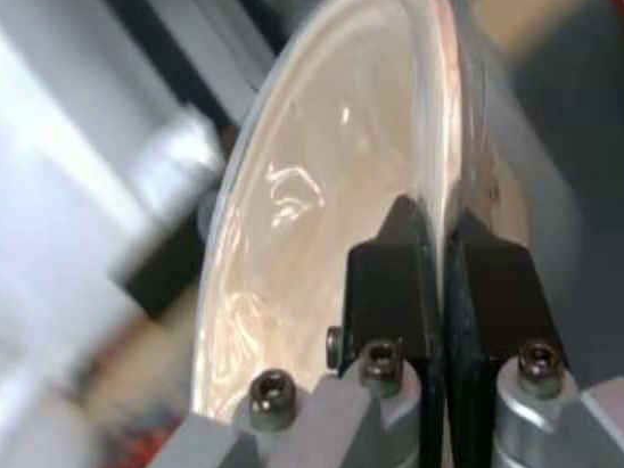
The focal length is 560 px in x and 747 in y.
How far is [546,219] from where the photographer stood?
0.938 feet

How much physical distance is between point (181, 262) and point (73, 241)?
0.624 ft

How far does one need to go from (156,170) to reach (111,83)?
18.7 cm

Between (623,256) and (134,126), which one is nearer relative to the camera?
(623,256)

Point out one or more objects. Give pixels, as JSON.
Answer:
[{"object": "bowl", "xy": [336, 173]}]

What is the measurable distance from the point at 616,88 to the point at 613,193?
0.076 meters

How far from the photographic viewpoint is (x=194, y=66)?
902mm

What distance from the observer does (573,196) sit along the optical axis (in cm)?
27.8

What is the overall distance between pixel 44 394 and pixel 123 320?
0.297 meters

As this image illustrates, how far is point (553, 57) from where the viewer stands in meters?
0.389

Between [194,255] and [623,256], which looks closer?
[623,256]

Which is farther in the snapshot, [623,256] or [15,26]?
[15,26]

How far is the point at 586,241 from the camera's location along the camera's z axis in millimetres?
250

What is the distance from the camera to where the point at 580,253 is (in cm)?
25.0

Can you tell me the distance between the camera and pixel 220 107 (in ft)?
3.006

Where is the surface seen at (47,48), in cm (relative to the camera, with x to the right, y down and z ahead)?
(-36.2, -19.4, 80.2)

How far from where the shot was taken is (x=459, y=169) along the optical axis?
5.12 inches

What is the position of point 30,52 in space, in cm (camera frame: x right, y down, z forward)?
(-37.2, -18.3, 77.5)
